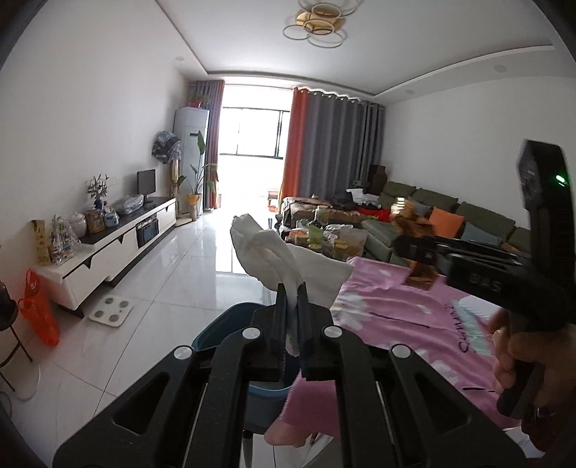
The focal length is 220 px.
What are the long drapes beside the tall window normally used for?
They are used to block light and give privacy.
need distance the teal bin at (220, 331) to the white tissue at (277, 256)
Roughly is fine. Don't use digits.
one foot
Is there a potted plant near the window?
Yes, a leafy potted plant stands near the window.
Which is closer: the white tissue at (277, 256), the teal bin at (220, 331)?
the white tissue
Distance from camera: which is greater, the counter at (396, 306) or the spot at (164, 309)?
the spot at (164, 309)
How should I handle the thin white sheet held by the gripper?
Grip it lightly so it doesn't tear.
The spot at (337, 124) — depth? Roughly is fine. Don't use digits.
twelve feet
